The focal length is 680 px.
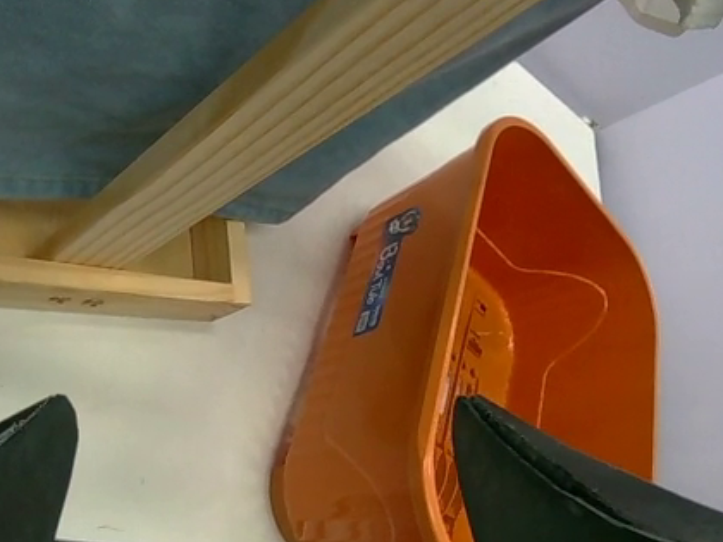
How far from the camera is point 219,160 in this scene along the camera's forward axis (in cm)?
28.6

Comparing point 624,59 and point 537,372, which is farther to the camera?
point 624,59

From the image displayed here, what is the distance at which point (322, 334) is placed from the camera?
1.904 feet

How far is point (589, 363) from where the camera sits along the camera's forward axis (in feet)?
2.224

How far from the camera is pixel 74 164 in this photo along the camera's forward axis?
332mm

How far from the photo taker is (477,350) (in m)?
0.704

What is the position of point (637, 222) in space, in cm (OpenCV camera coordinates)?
(42.4, -7.2, 110.4)

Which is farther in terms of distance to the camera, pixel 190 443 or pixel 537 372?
pixel 537 372

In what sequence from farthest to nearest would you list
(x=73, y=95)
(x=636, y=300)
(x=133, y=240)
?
(x=636, y=300)
(x=133, y=240)
(x=73, y=95)

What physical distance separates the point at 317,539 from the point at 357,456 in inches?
3.04

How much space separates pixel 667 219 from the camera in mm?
1072

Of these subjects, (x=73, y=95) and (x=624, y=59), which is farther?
(x=624, y=59)

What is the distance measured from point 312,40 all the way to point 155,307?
262 mm

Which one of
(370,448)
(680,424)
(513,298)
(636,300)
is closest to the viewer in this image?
(370,448)

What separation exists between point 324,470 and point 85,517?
0.156 metres

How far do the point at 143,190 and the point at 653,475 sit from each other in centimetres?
47.9

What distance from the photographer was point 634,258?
66.7cm

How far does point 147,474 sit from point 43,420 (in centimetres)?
33.2

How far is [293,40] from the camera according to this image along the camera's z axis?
0.753 ft

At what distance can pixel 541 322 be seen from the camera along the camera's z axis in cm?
72.7

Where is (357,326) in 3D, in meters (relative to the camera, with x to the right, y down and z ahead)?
(-0.004, 0.043, 0.519)

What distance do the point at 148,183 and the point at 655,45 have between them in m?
0.943

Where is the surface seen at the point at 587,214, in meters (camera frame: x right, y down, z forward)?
(0.203, -0.050, 0.644)
